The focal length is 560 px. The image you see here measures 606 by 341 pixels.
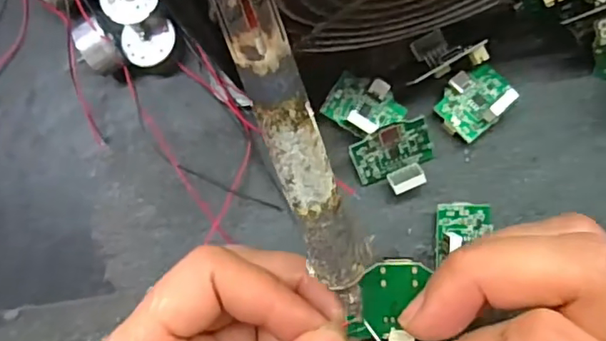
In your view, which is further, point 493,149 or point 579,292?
point 493,149

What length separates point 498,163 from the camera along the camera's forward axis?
0.732 ft

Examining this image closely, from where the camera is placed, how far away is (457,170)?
0.735ft

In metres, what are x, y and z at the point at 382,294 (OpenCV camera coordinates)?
(0.022, 0.035, 0.160)

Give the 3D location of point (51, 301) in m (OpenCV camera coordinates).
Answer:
(-0.107, 0.055, 0.234)

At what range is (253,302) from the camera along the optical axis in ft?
0.523

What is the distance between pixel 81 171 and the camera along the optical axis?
23.9cm

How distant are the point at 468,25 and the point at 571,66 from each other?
0.144 feet

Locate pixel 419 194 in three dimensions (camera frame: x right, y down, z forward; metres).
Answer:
(0.046, 0.009, 0.225)

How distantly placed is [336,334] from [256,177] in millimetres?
88

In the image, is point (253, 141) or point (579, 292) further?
point (253, 141)

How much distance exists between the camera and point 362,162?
21.8cm

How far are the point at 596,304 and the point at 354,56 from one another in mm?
128

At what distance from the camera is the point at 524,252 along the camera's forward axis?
0.136 meters

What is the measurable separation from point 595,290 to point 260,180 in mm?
133

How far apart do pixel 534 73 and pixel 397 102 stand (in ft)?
0.187

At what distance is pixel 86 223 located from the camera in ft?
0.777

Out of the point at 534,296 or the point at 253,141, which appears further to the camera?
the point at 253,141

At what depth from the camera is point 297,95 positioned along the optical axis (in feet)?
0.382

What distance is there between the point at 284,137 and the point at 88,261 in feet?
0.500

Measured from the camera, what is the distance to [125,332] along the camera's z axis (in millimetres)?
153
